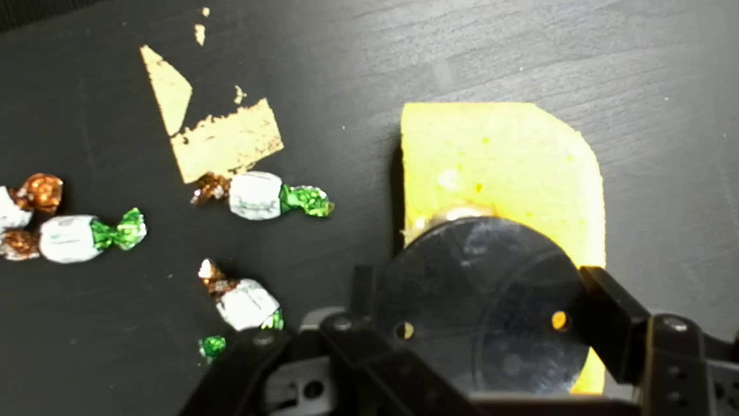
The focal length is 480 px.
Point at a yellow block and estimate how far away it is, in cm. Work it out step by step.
Pixel: (494, 155)
Endpoints: (404, 184), (602, 184)
Apparent size = 602 - 404 = 198 px
Physical size: about 7.5 cm
Depth = focal length * physical size / apparent size = 480 * 7.5 / 198 = 18.2 cm
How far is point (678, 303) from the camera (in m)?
0.232
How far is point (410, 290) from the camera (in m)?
0.151
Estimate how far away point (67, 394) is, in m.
0.226
